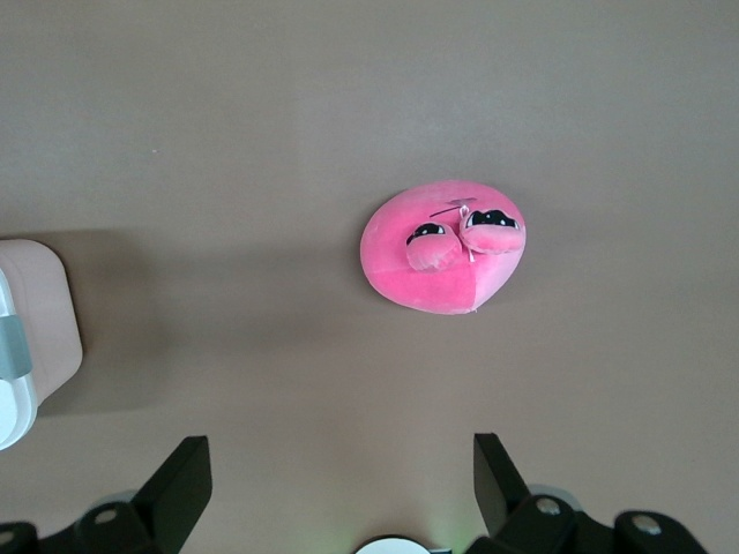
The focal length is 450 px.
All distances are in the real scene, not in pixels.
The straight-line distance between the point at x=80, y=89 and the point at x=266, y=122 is 22.4 cm.
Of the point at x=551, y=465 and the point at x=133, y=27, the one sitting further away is the point at x=551, y=465.
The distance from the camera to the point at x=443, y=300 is 45.4 cm.
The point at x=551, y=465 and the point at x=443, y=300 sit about 37.9 cm from each other.
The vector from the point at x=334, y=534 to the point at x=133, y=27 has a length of 74.1 cm.
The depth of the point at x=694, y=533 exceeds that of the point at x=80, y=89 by 15.8 cm.
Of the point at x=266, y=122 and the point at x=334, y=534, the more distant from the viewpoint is the point at x=334, y=534.
